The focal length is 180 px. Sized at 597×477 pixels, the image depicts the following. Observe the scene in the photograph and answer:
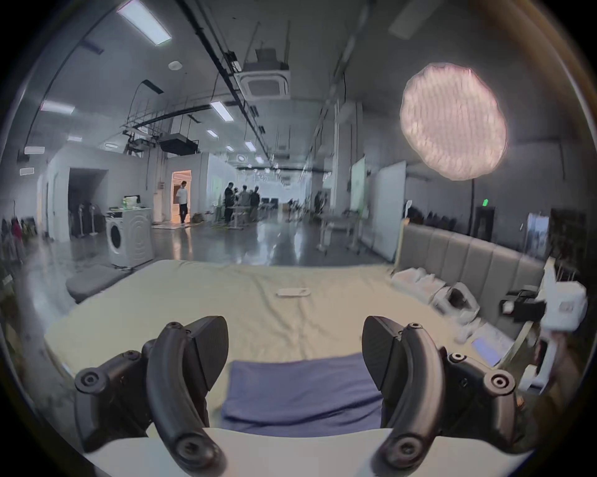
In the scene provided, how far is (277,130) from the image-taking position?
22.087ft

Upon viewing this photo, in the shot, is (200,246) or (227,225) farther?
(227,225)

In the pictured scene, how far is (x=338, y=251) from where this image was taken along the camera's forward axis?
143.81 inches

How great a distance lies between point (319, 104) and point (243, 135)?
3.391 meters

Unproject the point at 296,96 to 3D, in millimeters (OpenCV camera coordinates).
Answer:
(-91, -5271, 5100)

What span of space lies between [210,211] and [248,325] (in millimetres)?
6646

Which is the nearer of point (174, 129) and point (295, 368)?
point (295, 368)

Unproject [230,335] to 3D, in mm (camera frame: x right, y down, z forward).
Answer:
(-233, 330, 519)

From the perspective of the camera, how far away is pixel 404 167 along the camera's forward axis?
8.211 feet

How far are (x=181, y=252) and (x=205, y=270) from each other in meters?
2.435

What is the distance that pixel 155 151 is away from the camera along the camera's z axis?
16.595ft

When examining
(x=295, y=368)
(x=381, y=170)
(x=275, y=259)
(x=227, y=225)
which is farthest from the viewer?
(x=227, y=225)

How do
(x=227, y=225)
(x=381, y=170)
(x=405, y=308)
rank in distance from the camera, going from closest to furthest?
(x=405, y=308)
(x=381, y=170)
(x=227, y=225)

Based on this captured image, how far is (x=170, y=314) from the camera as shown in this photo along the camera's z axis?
555 mm

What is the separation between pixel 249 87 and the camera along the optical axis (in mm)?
2513

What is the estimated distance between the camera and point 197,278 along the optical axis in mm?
916

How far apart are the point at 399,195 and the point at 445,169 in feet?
6.005

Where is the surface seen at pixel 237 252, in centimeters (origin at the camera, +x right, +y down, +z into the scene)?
(-114.3, 24.9, 318.6)

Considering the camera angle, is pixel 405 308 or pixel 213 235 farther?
pixel 213 235

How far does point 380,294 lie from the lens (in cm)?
86.9

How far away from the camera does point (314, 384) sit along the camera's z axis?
1.168ft

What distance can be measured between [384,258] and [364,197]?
1.580 m

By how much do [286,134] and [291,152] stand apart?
89.9 cm
